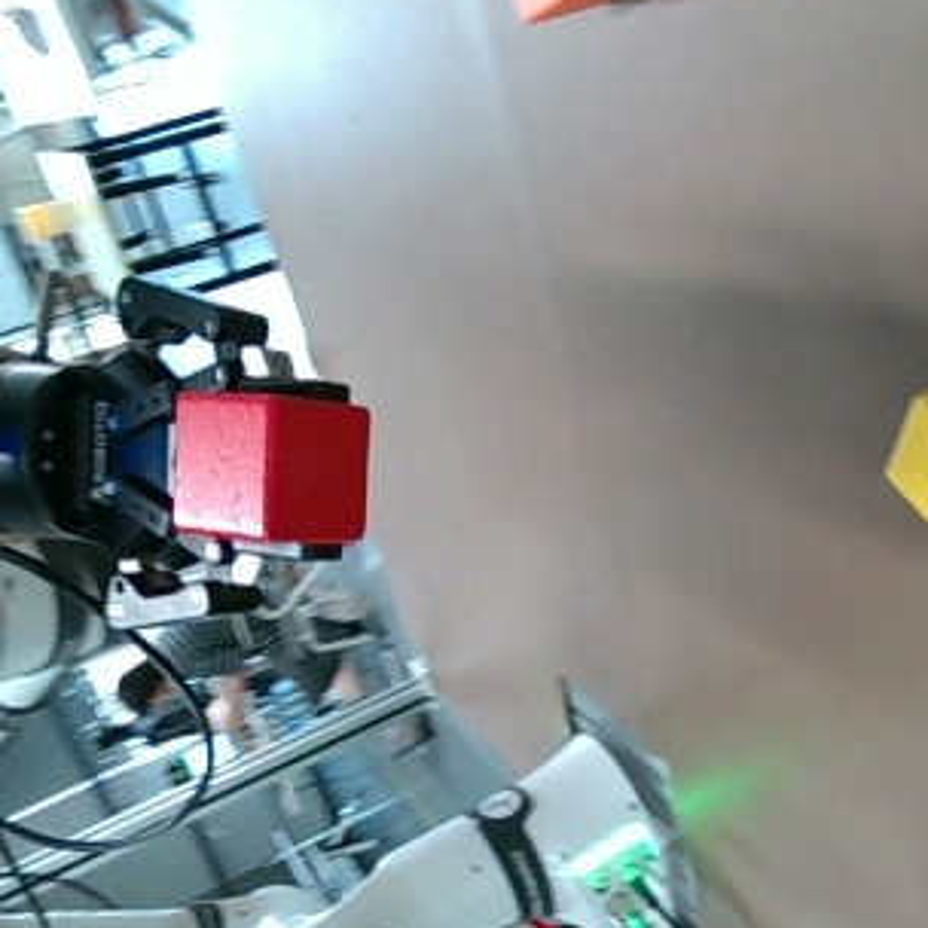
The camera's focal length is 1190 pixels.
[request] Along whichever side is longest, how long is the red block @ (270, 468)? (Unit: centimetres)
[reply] 6.4 centimetres.
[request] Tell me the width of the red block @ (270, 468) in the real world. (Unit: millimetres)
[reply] 45 millimetres.
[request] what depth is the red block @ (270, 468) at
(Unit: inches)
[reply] 14.5 inches.
